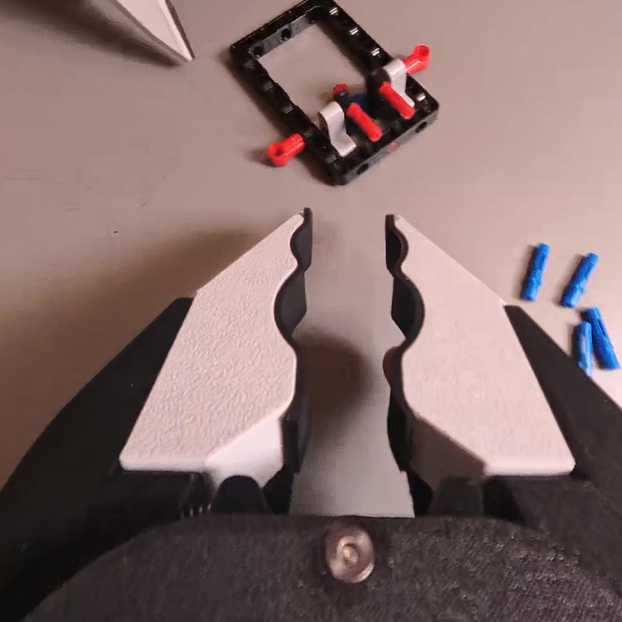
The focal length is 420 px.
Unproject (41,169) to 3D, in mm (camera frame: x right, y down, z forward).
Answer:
(-120, -67, 199)

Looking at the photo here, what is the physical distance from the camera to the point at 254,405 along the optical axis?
2.97 inches

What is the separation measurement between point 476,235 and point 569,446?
0.12 m

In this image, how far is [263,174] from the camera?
0.606 feet

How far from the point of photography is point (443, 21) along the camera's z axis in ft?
0.60

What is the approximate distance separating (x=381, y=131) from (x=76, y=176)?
13.9 cm

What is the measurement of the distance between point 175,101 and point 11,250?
96mm

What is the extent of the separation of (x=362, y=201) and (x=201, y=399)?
125mm

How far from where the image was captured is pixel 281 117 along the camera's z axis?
184mm

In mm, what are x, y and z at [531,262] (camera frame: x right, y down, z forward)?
(91, -21, 164)

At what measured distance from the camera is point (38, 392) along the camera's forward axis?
18.3cm

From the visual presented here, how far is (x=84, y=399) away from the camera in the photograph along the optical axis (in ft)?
0.26

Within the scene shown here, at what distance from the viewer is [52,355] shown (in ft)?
0.60

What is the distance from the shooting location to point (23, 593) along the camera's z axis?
0.190 feet

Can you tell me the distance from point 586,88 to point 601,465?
0.18 m

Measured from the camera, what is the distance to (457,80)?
0.18m

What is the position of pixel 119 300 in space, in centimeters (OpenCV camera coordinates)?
(-7.7, -0.7, 18.4)
